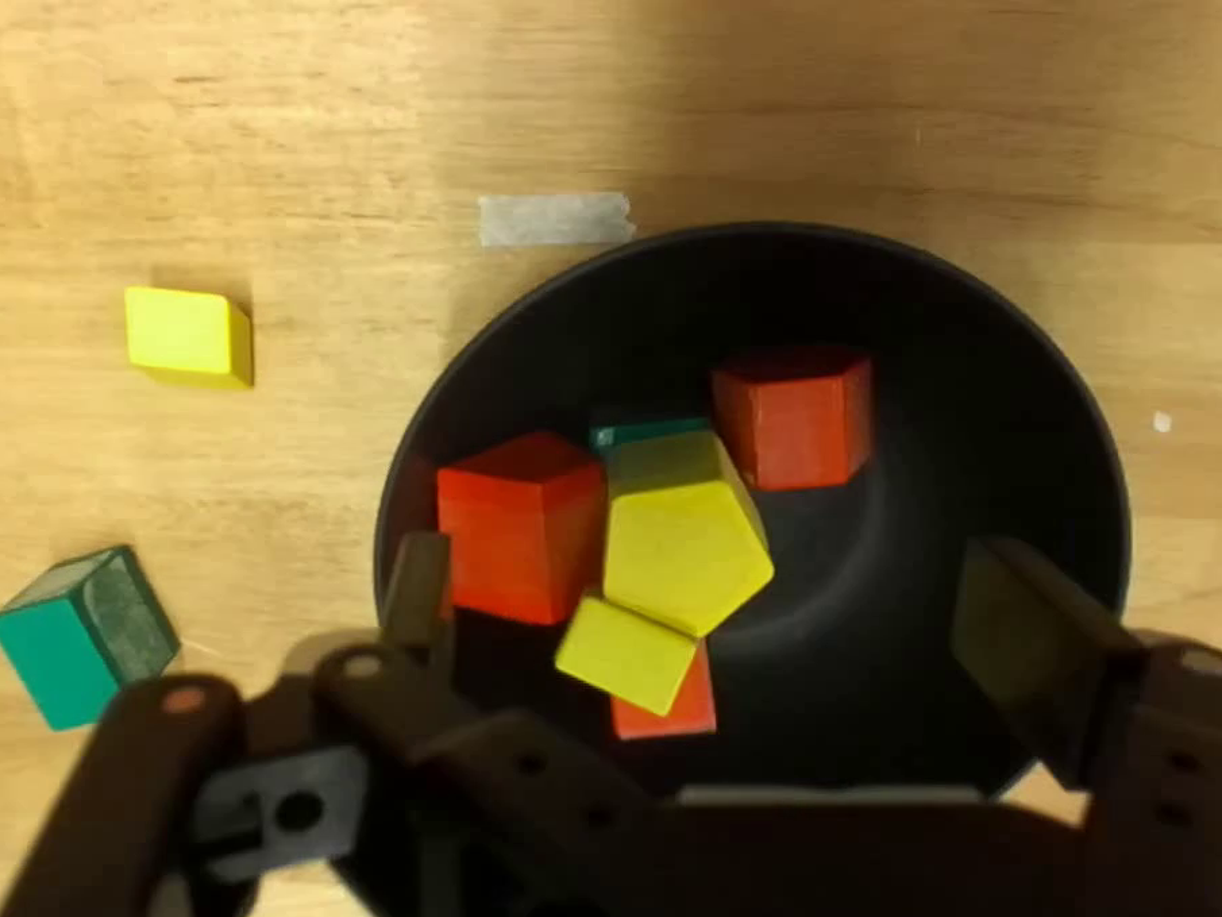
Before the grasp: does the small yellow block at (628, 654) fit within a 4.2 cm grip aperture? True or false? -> true
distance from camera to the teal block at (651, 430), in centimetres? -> about 25.0 cm
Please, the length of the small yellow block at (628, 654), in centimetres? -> about 2.8 cm
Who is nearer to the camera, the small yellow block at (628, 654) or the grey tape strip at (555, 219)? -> the small yellow block
